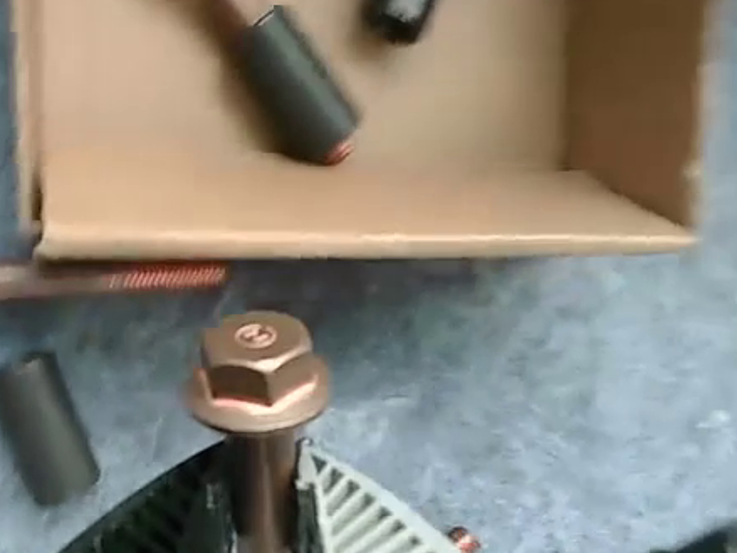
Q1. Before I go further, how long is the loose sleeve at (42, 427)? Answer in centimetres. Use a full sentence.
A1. The longest side of the loose sleeve at (42, 427) is approximately 3.6 centimetres.

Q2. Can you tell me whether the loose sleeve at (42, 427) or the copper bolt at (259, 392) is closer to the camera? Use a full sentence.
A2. Looking at the loose sleeve at (42, 427) and the copper bolt at (259, 392), what sits nearer the lens is the copper bolt.

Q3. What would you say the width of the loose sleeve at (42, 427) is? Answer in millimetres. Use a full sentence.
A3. The physical width of the loose sleeve at (42, 427) comes out to 18 millimetres.

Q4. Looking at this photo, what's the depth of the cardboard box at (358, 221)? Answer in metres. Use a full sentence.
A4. Measured from the camera, the cardboard box at (358, 221) is 0.166 metres away.

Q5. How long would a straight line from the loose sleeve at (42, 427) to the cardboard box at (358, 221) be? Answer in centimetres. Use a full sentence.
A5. The loose sleeve at (42, 427) and the cardboard box at (358, 221) sit about 9.0 centimetres from each other.

